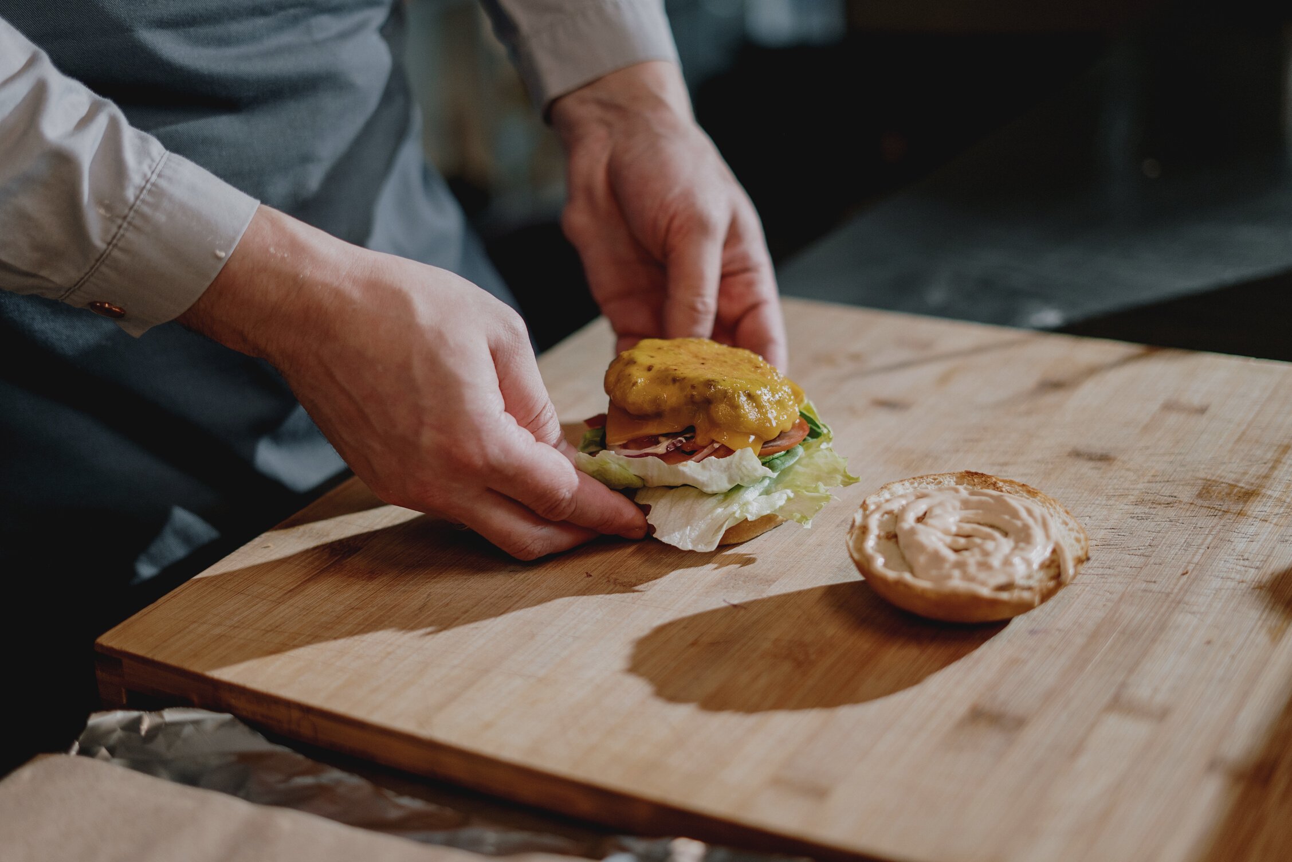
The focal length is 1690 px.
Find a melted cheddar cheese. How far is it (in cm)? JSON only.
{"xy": [696, 393], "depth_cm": 76.9}
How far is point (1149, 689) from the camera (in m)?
0.651
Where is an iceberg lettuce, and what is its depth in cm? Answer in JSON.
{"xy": [747, 502], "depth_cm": 76.3}
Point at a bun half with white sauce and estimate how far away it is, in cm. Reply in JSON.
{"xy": [964, 545], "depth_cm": 70.1}
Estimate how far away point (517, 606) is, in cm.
72.8
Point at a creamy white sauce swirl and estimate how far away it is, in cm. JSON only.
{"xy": [963, 536], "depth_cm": 70.8}
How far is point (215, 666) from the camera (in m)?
0.697
